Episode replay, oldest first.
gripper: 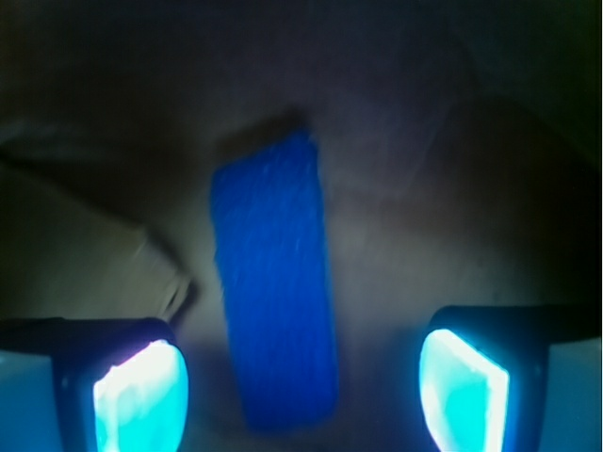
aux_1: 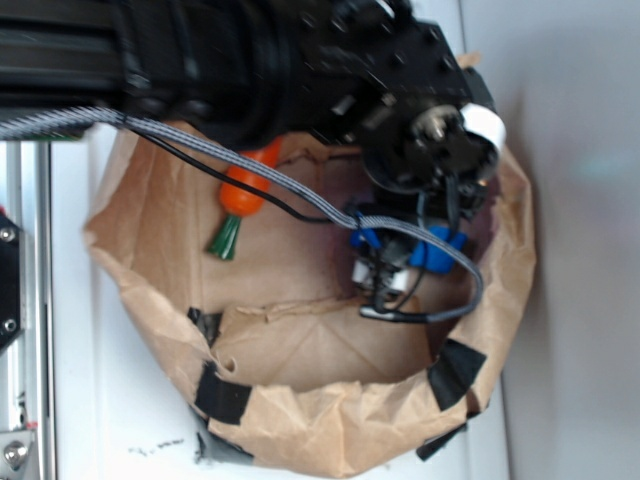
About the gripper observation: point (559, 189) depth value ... 88 mm
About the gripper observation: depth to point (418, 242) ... 90 mm
